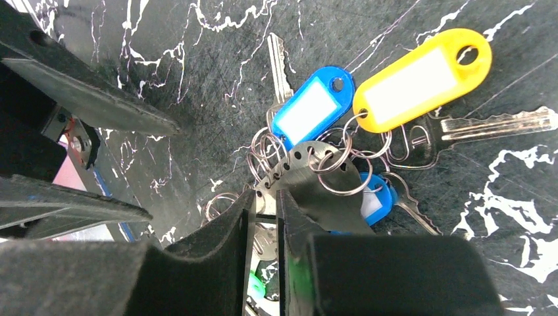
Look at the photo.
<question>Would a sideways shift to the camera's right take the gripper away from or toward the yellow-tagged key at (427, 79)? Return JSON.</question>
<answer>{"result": "toward"}</answer>
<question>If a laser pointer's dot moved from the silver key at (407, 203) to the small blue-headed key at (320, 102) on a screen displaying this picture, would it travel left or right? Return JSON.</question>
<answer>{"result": "left"}</answer>
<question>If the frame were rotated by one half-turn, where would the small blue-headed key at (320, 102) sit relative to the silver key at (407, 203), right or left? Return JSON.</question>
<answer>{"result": "right"}</answer>
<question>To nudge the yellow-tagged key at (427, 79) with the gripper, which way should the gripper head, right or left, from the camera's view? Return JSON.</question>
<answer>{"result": "right"}</answer>
